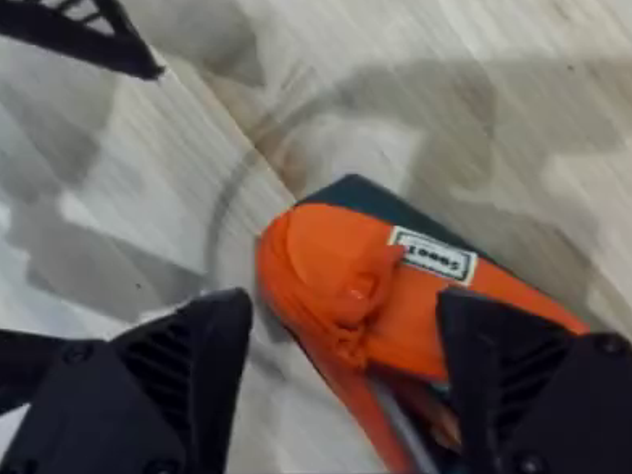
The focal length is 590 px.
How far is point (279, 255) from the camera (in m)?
0.235
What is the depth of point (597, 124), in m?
0.264
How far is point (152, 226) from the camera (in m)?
0.302
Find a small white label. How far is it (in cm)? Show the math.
Position in the image: (431, 255)
Endpoints: (388, 240), (475, 270)
Size in the image = √((475 - 388)² + (270 - 240)²) = 92 px
Physical size ≈ 3.8 cm
Depth = focal length · physical size / size in the image = 590 · 3.8 / 92 = 24.4 cm
